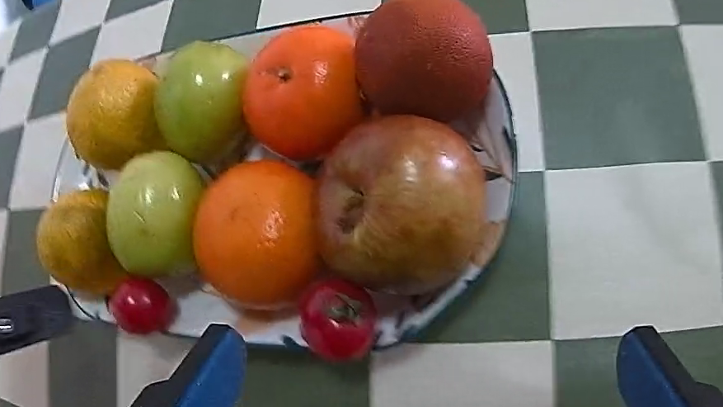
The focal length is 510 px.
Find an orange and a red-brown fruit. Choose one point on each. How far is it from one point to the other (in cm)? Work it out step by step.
Orange: pixel (256, 250), depth ≈ 18.8 cm
Red-brown fruit: pixel (421, 49), depth ≈ 17.9 cm
Offset in the image plane ≈ 9.8 cm
Depth offset = 18.8 - 17.9 = 0.9 cm
Straight-line distance = sqrt(offset in the image plane^2 + depth offset^2) = sqrt(9.8^2 + 0.9^2) = 9.8 cm
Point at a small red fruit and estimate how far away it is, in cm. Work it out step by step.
Location: (339, 314)
Edges: (338, 278), (338, 360)
Size in pixels = 360 - 278 = 82 px
True size ≈ 3.1 cm
Depth = focal length * true size / size in pixels = 510 * 3.1 / 82 = 19.3 cm
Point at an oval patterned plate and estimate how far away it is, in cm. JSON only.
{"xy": [490, 131], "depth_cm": 21.1}
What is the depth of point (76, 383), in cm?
25.1
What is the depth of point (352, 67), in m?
0.209
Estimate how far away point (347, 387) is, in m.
0.220
